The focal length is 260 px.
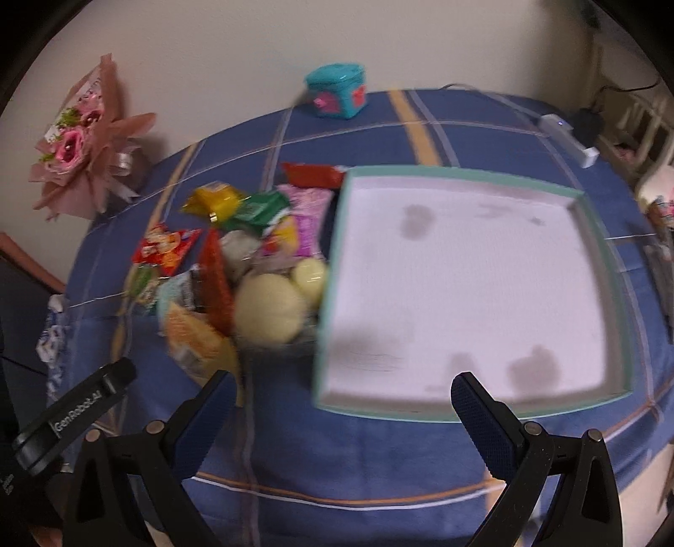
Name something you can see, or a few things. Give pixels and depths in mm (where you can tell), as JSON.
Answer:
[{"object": "shallow teal-rimmed tray", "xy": [598, 236]}, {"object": "white power strip", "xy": [569, 139]}, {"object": "pink wrapped bouquet", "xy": [84, 139]}, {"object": "small teal box", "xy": [337, 91], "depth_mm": 299}]

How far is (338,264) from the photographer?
20.9cm

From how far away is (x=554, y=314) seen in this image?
17.6 centimetres

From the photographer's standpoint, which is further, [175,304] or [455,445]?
[175,304]

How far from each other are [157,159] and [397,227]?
616mm

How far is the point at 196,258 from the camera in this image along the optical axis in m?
0.282

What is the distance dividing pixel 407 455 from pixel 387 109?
468mm

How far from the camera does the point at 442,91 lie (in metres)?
0.358

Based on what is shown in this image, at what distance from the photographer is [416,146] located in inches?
11.35

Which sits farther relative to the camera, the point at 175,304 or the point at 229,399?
the point at 175,304

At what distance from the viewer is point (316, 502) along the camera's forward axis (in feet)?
0.510

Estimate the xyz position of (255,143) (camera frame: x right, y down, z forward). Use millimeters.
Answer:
(-144, -256, 364)

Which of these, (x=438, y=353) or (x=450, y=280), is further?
(x=450, y=280)

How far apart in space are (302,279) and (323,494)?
6.84 inches

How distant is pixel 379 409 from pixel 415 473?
0.061 meters

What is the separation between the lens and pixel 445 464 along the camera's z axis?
0.501 ft

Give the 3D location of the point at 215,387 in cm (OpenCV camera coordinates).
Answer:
(-4.7, 3.4, 8.5)

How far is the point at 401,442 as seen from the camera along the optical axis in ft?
0.548
